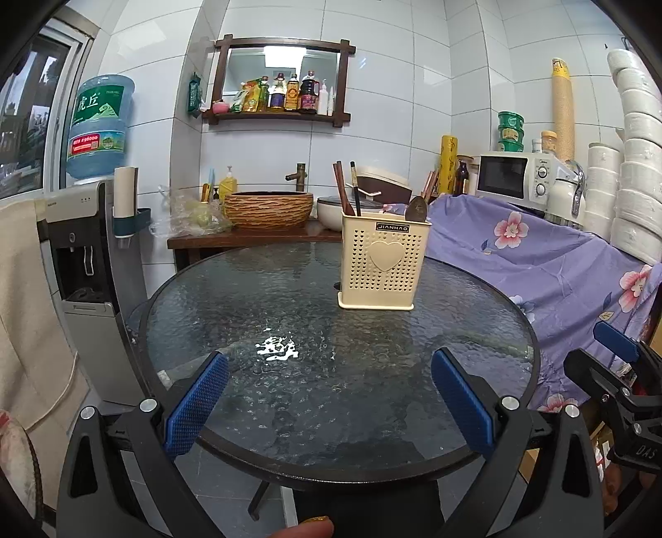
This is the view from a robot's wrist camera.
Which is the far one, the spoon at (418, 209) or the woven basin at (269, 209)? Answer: That would be the woven basin.
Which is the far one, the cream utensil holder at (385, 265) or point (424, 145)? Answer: That would be point (424, 145).
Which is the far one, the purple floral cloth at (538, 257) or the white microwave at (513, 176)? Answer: That would be the white microwave.
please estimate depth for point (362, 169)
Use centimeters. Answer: The camera is 117.9 centimeters from point (362, 169).
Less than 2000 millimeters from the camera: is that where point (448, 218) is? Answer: yes
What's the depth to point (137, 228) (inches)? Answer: Looks like 26.3 inches.
